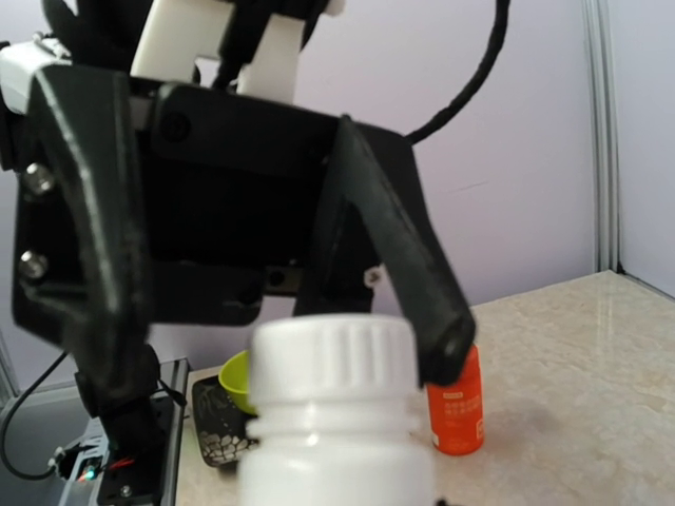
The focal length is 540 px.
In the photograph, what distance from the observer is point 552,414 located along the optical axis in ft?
1.770

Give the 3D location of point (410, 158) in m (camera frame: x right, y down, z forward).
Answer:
(0.021, -0.025, 0.140)

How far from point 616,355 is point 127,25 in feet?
2.117

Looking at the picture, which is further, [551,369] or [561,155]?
[561,155]

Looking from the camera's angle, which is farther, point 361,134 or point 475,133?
point 475,133

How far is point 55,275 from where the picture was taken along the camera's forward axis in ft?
0.387

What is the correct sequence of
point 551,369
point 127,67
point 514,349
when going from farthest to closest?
1. point 514,349
2. point 551,369
3. point 127,67

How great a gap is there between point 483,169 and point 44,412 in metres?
0.755

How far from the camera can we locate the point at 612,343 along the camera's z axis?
644 mm

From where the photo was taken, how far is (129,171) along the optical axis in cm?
8.9

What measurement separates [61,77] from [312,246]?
3.25 inches

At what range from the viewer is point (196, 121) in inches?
5.21

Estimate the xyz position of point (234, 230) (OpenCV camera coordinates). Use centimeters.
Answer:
(-2.8, -0.7, 15.4)

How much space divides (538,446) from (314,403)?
0.499 metres

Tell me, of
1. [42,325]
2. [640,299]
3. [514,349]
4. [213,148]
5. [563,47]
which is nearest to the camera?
[42,325]

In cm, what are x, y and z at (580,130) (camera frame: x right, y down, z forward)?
(41.7, -20.7, 84.4)

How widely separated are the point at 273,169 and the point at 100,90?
0.053m

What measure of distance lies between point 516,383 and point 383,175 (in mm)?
552

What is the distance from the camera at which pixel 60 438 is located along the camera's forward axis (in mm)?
639

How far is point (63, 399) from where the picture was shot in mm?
733

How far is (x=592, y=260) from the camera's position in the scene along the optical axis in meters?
0.918

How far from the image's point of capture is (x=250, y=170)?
14.3cm
